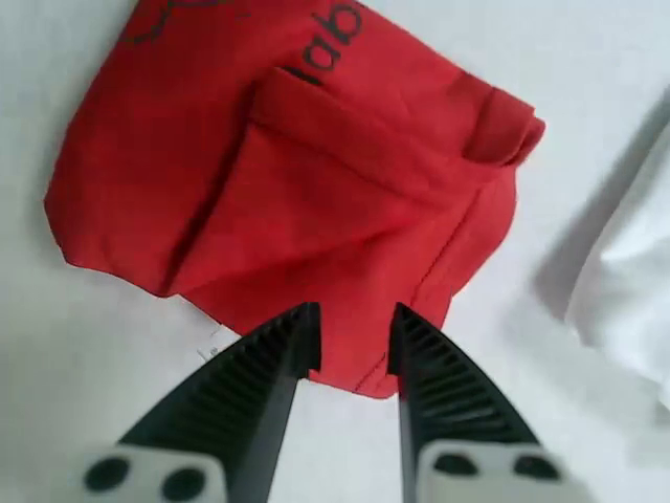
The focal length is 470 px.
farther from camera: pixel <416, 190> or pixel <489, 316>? pixel <489, 316>
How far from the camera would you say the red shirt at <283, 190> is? roughly 181 mm
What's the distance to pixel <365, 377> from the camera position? roughly 199 mm
